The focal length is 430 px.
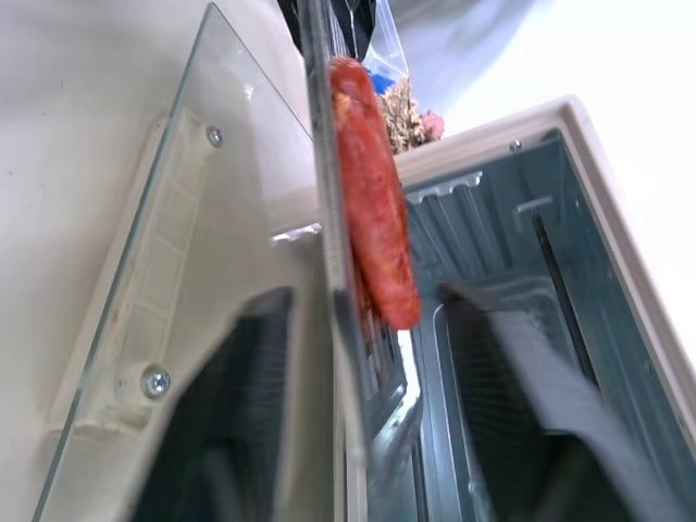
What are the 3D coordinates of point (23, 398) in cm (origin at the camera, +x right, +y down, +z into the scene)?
(-10.2, 4.4, 13.5)

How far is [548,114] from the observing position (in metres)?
0.261

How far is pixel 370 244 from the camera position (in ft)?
0.391

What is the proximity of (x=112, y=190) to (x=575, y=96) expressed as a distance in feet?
0.846

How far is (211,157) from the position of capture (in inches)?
10.08

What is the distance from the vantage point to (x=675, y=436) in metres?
0.184

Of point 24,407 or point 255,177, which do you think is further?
point 255,177

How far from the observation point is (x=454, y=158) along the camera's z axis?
29.1 centimetres

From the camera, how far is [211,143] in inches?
10.23

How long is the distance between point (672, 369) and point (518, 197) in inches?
5.87

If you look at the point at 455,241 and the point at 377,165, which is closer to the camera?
the point at 377,165

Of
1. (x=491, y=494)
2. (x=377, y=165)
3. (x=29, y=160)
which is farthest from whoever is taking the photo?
(x=29, y=160)

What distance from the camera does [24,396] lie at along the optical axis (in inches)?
5.34

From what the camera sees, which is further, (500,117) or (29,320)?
(500,117)

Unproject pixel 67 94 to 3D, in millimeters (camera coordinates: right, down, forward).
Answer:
(-123, -75, 190)

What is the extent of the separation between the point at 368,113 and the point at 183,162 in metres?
0.148

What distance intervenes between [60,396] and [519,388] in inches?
5.86

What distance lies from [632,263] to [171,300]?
0.700 ft

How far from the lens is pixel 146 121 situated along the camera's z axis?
22.2 cm

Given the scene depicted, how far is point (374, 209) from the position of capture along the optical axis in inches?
4.54

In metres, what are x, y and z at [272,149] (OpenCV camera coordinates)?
(-0.054, -0.086, 0.330)

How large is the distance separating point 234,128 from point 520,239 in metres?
0.226

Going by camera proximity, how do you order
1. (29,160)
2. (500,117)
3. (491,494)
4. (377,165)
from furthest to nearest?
(500,117), (29,160), (377,165), (491,494)
